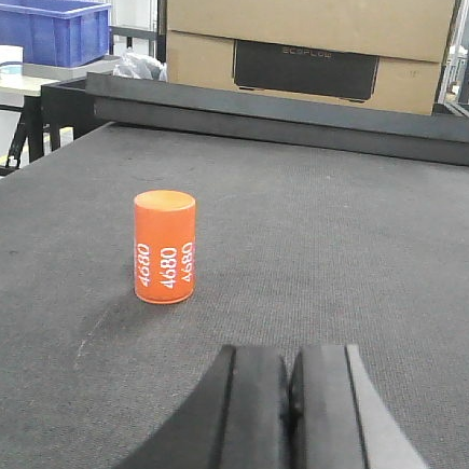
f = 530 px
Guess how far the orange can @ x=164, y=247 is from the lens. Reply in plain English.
Around 0.40 meters.
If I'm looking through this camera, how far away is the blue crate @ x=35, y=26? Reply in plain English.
The blue crate @ x=35, y=26 sits about 1.50 meters away.
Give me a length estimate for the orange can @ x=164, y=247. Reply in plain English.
Approximately 0.09 meters.
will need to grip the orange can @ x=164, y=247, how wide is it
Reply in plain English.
Close to 0.04 meters.
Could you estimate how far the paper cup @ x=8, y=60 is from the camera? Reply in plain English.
That's 1.46 meters.
